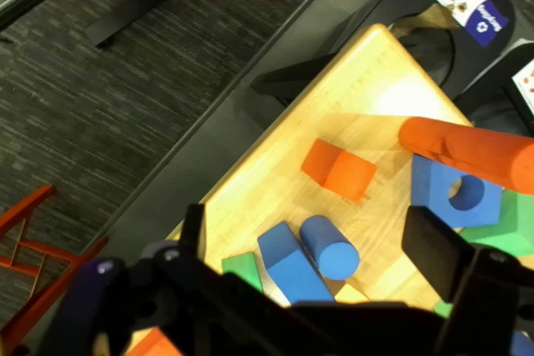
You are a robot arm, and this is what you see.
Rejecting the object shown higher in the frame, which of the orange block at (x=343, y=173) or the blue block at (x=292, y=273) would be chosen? the blue block
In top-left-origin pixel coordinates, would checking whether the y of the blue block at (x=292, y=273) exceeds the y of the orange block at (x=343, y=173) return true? yes
